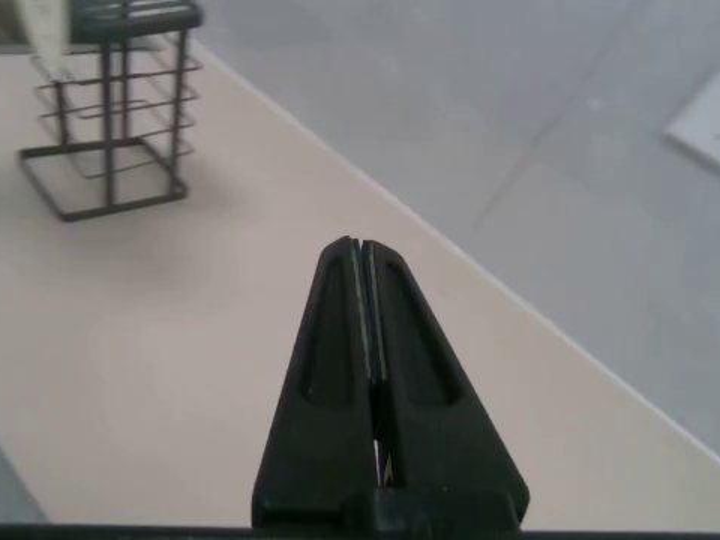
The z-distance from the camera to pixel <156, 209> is 0.581 m.
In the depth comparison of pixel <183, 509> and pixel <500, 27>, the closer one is pixel <183, 509>.
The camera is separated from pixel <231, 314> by 0.519 m.
